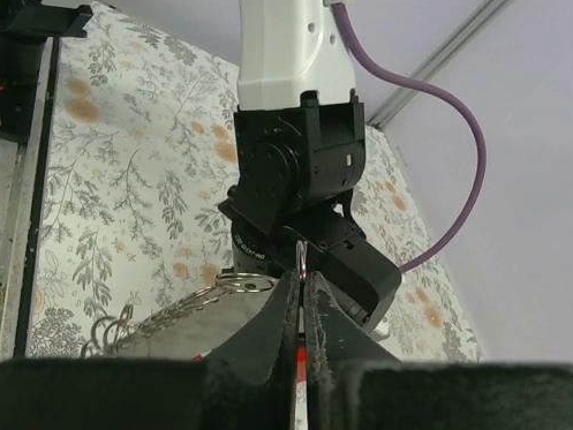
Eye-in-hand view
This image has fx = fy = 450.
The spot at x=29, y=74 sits 50.8 centimetres from the camera.
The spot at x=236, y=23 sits 85.6 centimetres from the camera.
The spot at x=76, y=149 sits 51.9 centimetres from the camera.
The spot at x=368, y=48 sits 96.0 centimetres from the camera.
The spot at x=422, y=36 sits 95.8 centimetres from the camera.
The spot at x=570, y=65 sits 77.5 centimetres from the camera.
